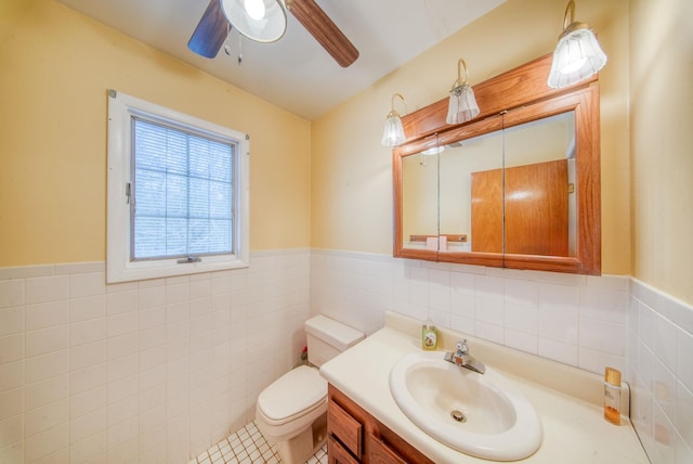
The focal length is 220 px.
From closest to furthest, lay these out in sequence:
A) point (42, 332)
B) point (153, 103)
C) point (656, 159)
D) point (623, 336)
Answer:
point (656, 159) < point (623, 336) < point (42, 332) < point (153, 103)

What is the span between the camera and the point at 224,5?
64 centimetres

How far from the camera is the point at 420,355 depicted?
1.01 m

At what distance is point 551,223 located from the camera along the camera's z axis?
0.81 meters

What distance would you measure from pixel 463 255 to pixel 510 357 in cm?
44

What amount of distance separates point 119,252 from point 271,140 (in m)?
1.12

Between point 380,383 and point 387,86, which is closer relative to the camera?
point 380,383

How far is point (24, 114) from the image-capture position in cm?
88

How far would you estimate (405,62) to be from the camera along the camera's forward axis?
4.09 ft

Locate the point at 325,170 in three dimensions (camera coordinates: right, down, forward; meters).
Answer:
(-0.17, -0.49, 1.77)

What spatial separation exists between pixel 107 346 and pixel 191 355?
378 millimetres

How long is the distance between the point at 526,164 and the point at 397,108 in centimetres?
75

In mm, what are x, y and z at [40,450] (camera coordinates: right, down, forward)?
(-1260, 899, 912)

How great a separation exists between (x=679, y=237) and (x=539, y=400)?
639mm

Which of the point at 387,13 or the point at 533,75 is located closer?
the point at 533,75

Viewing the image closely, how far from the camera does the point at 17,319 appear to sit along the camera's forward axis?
87cm

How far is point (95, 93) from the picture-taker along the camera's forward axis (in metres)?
1.02

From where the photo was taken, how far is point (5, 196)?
85cm

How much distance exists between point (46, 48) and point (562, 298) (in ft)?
7.45

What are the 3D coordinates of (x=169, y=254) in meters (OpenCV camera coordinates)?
(-1.01, 0.13, 1.26)

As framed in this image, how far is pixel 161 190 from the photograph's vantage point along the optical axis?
1232mm

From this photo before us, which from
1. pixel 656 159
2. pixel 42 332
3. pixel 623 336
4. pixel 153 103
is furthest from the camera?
pixel 153 103

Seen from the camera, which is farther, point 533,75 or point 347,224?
point 347,224
